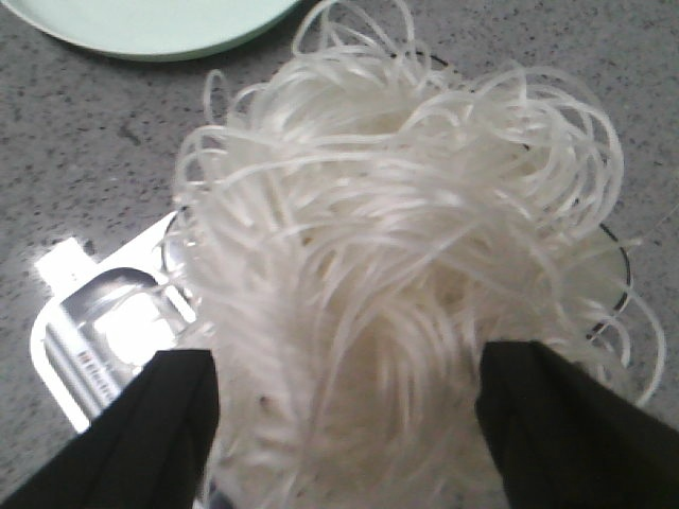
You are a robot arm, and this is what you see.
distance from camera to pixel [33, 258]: 22.6cm
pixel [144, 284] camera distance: 20.2cm
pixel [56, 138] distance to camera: 24.1cm
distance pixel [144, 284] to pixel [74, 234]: 5.3cm
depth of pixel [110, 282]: 20.2cm
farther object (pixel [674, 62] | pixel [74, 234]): pixel [674, 62]
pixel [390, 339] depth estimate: 12.5cm
